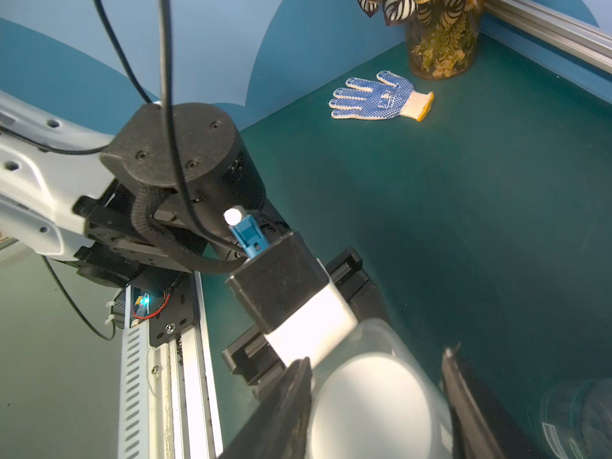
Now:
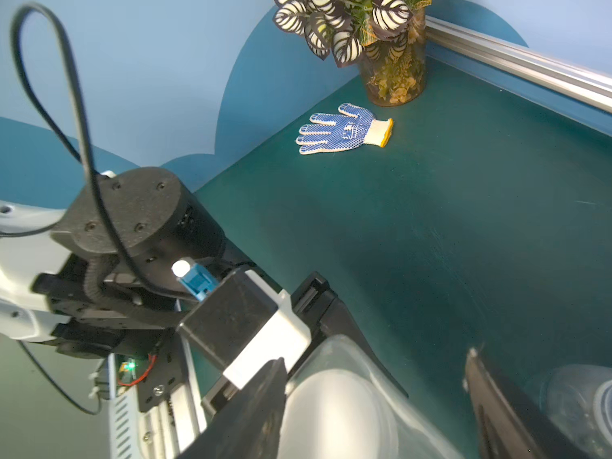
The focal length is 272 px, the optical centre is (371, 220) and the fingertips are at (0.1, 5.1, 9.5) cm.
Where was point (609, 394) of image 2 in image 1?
out of view
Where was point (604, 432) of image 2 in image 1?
out of view
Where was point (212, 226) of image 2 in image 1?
[255, 177]
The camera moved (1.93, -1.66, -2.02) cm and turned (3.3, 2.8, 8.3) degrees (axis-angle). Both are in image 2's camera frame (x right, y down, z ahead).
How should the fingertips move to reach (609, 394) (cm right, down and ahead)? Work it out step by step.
Match in image 1: out of view, so can't triangulate
Estimated depth ≈ 17.2 cm
Right of the camera ≈ 15.0 cm
Down from the camera ≈ 10.3 cm
Offset = (right, down, depth) - fingertips = (15.0, 10.3, 17.2) - (0.1, 5.1, 9.5) = (14.9, 5.2, 7.7) cm
Would closing now pinch that exact spot? no
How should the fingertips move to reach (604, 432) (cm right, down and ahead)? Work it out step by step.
Match in image 1: out of view, so can't triangulate
Estimated depth ≈ 17.0 cm
Right of the camera ≈ 14.5 cm
Down from the camera ≈ 12.4 cm
Offset = (right, down, depth) - fingertips = (14.5, 12.4, 17.0) - (0.1, 5.1, 9.5) = (14.4, 7.3, 7.5) cm
Would closing now pinch that exact spot? no
